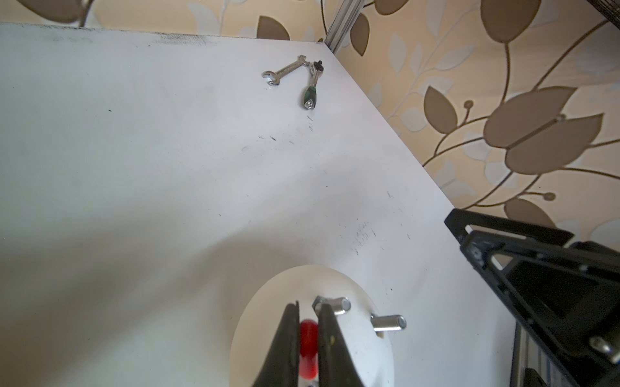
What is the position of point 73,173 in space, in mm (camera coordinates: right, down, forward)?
(-217, -17, 198)

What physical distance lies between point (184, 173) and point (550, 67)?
60.0 centimetres

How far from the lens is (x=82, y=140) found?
214mm

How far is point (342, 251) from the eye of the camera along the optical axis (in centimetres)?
29.5

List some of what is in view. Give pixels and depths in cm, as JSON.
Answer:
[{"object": "protruding screws", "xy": [388, 323], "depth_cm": 13.2}]

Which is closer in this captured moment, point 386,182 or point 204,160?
point 204,160

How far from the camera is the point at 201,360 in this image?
181mm

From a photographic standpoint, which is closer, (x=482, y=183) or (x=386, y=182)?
(x=386, y=182)

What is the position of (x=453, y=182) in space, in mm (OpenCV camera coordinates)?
(357, -23, 536)

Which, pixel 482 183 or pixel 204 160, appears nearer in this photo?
pixel 204 160

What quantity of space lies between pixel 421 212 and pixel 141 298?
43.6 cm

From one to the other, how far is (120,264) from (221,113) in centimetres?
20.7

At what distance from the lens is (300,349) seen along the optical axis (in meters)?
0.080

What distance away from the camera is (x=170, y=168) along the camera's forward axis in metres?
0.240

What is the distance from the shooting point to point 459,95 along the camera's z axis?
1.548ft

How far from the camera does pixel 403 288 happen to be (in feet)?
1.028

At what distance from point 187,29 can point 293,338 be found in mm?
464

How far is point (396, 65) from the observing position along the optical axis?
0.536 m
